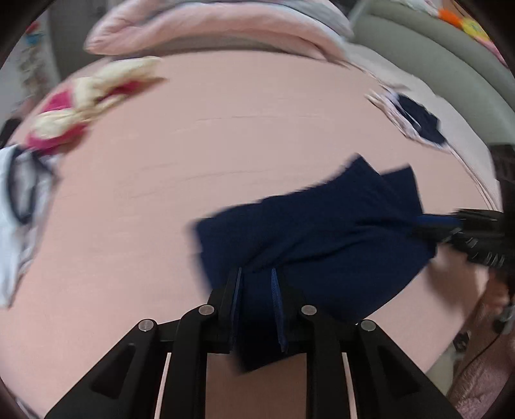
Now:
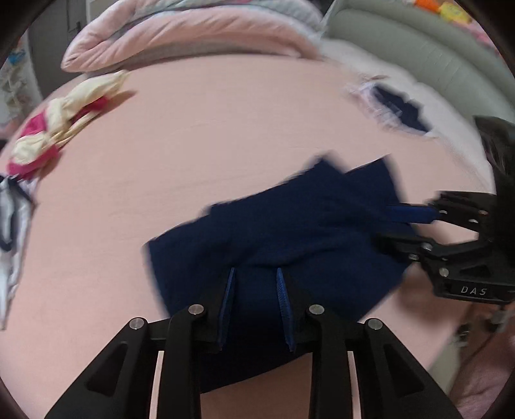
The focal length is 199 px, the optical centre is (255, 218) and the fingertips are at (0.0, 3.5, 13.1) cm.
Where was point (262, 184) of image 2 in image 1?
[297, 181]
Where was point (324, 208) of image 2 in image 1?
[356, 208]
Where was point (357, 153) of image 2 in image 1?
[378, 159]
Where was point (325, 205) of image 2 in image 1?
[358, 205]
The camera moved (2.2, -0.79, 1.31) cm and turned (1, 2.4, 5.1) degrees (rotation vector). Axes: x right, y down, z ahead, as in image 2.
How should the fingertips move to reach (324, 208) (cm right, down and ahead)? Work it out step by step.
In image 1: (356, 208)
Lens distortion: too large to triangulate
Depth ≈ 15.2 cm
Right of the camera ≈ 5.5 cm
Down from the camera ≈ -0.8 cm
From the fingertips = (right, down, depth) - fingertips = (5.5, -0.8, 15.2) - (0.0, 3.5, 13.1) = (5.5, -4.3, 2.1) cm
Between the fingers? no
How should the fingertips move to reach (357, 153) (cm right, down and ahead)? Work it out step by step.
In image 1: (378, 159)
Lens distortion: too large to triangulate
Depth ≈ 23.4 cm
Right of the camera ≈ 13.8 cm
Down from the camera ≈ -8.8 cm
From the fingertips = (right, down, depth) - fingertips = (13.8, -8.8, 23.4) - (0.0, 3.5, 13.1) = (13.8, -12.3, 10.3) cm
Between the fingers? no
